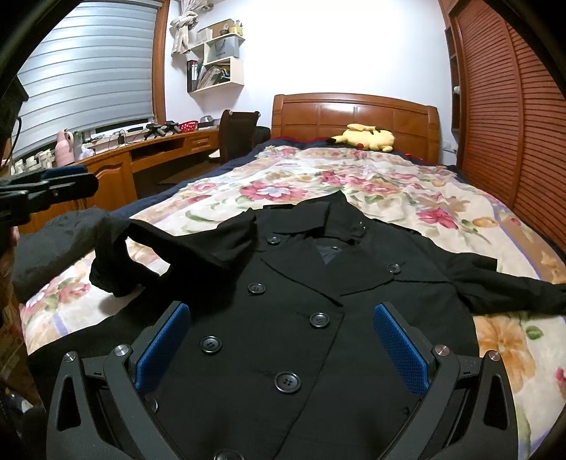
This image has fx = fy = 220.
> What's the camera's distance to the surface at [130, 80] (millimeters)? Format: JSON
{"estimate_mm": 1282}
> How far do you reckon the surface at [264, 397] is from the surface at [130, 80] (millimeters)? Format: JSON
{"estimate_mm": 2345}
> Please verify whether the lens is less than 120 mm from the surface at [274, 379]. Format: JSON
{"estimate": false}
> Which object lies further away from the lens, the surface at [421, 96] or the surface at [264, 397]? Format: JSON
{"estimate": "surface at [421, 96]"}
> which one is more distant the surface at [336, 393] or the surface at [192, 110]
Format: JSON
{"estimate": "surface at [192, 110]"}
